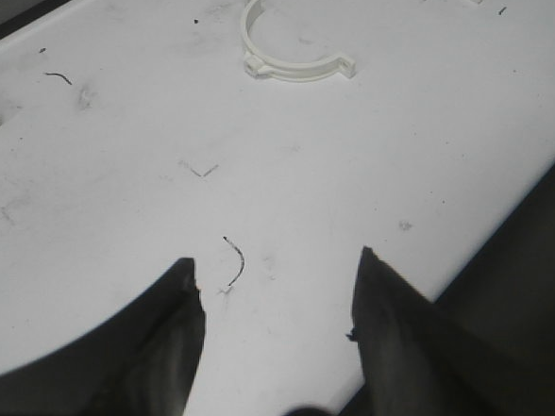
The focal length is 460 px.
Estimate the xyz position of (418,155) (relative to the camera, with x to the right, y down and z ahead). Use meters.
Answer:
(0.127, -0.048, 0.414)

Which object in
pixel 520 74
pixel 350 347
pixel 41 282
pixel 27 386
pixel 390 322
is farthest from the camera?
pixel 520 74

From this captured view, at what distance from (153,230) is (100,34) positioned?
24.4cm

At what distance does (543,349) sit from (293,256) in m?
0.192

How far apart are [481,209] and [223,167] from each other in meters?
0.224

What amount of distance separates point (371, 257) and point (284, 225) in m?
0.269

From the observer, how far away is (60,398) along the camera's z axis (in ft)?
0.207

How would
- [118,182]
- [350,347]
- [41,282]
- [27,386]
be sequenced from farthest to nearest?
[118,182] → [41,282] → [350,347] → [27,386]

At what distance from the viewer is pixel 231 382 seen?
33.3 cm

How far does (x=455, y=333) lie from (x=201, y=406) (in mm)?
279

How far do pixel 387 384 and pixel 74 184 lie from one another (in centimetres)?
37.4

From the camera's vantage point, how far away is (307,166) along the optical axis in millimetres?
412

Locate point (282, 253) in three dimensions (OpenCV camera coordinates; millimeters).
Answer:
(4, 36, 375)

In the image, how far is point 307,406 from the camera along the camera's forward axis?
325mm

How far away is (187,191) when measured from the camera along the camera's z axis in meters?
0.403

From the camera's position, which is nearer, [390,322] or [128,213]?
[390,322]

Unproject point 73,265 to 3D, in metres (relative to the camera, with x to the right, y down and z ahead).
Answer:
(-0.162, 0.045, 0.375)

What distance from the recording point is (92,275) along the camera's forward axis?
371 millimetres

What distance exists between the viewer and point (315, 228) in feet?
1.261

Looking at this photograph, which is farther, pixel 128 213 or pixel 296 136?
pixel 296 136

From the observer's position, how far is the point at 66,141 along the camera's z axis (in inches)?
16.88

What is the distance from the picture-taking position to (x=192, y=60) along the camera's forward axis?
1.546 feet

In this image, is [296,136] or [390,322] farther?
[296,136]
